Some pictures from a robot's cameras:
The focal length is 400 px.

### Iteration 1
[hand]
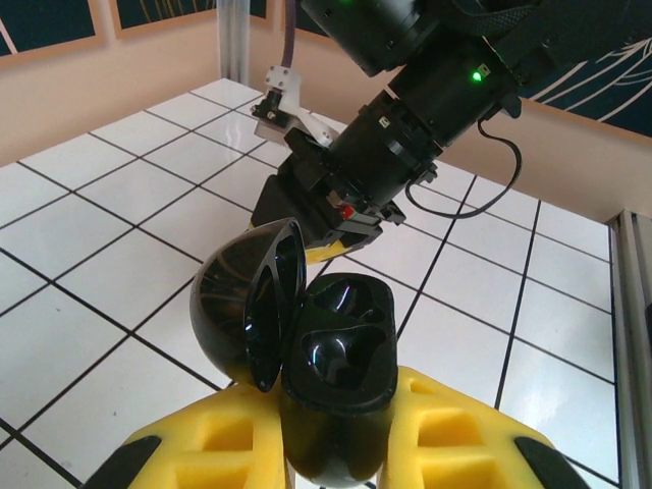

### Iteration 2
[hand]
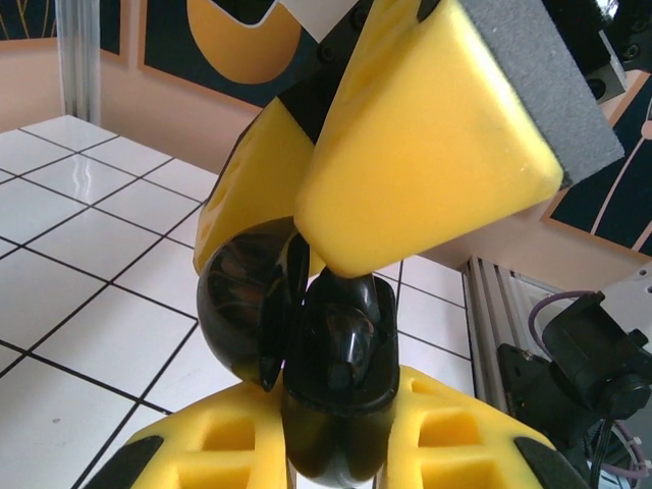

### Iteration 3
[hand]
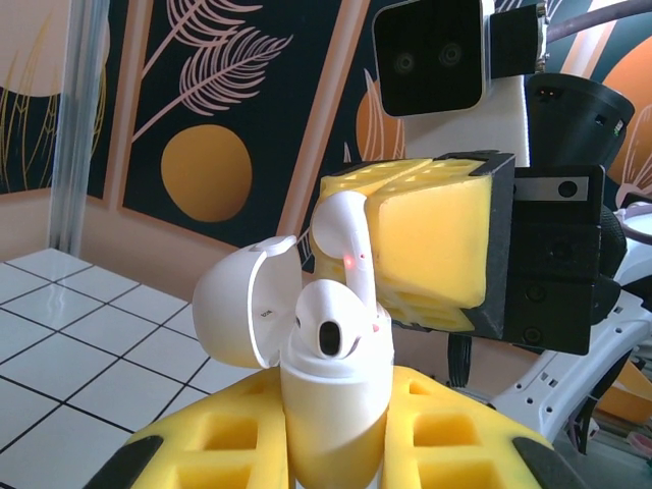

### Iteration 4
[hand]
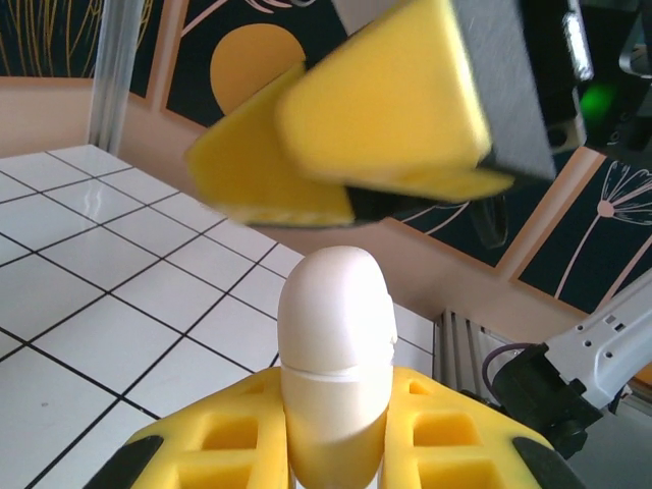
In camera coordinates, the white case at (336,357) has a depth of 67mm.
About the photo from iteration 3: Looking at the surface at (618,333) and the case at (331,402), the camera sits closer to the case at (331,402).
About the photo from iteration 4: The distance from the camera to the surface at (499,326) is 732mm.
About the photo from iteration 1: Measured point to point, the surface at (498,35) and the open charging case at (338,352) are 198mm apart.
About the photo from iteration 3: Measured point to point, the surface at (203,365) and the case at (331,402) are 573mm apart.
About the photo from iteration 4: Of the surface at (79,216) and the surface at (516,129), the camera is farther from the surface at (79,216).
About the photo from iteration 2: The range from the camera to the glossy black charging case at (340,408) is 61mm.
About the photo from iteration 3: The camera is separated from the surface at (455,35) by 149mm.
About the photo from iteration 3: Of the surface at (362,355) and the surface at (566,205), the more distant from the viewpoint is the surface at (566,205).
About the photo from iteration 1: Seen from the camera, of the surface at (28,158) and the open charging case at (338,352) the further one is the surface at (28,158).
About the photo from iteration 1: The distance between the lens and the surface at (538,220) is 564mm.
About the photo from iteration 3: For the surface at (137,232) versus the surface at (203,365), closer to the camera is the surface at (203,365).
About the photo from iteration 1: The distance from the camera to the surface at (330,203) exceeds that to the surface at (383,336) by 169mm.
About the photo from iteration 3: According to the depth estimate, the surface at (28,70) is 628mm from the camera.
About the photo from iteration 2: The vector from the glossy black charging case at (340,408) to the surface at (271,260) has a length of 27mm.
